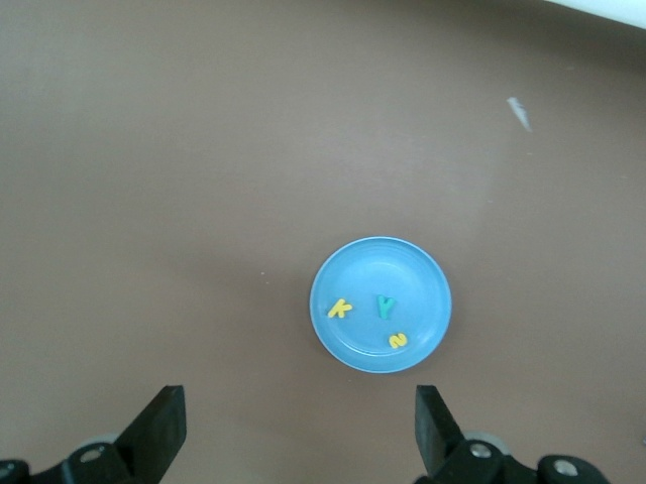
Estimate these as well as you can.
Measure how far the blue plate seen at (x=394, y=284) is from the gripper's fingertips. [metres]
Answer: 0.420 m.
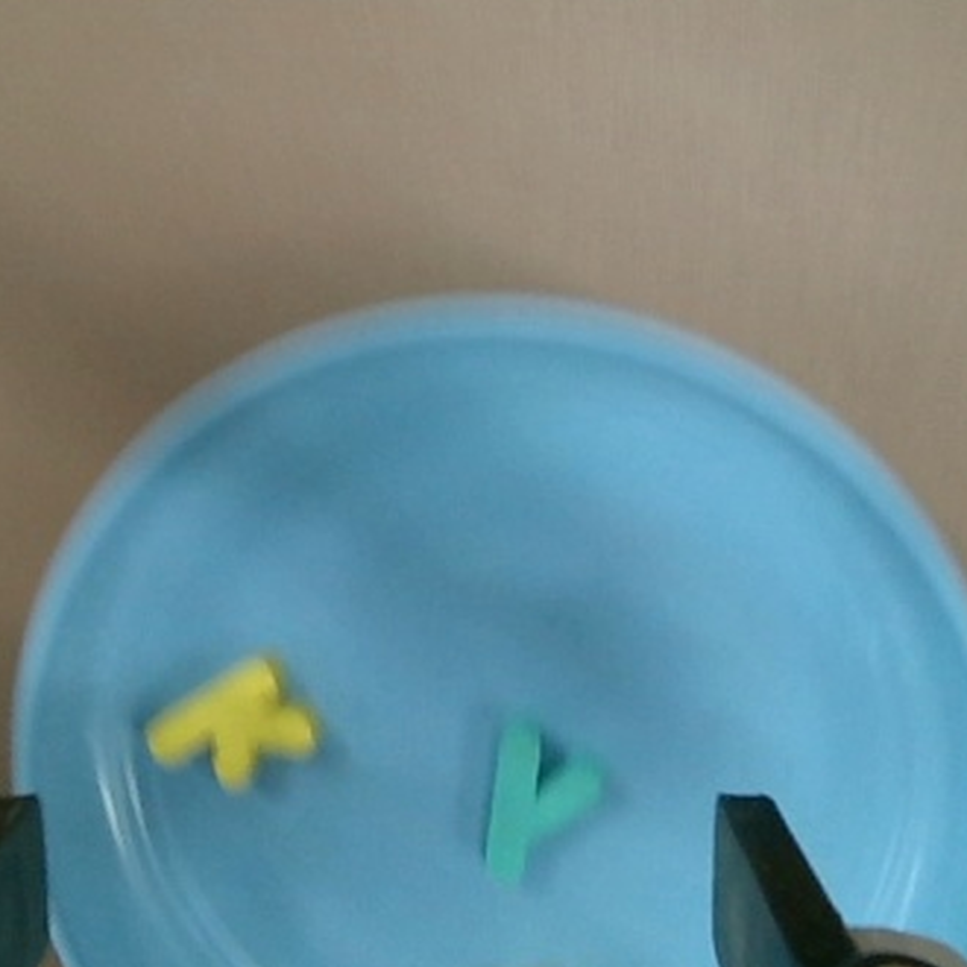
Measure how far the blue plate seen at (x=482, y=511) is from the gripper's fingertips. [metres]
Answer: 0.083 m.
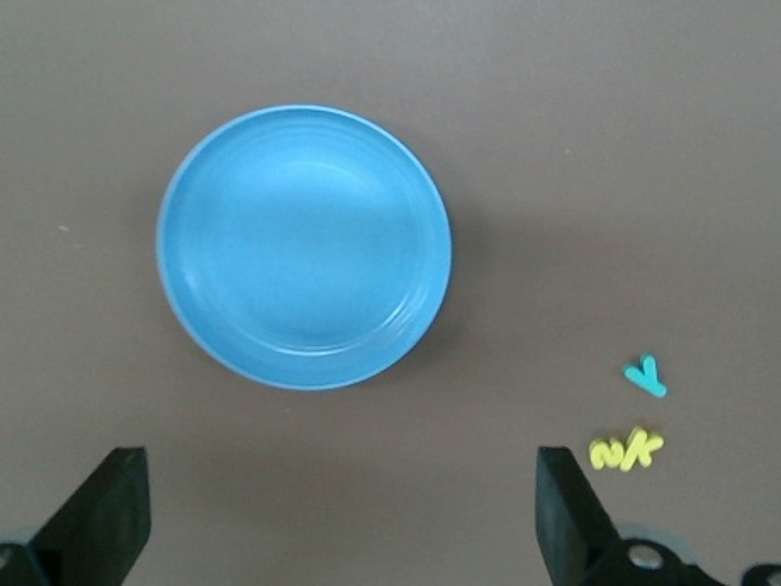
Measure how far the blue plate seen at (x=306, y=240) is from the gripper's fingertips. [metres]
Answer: 0.306 m.
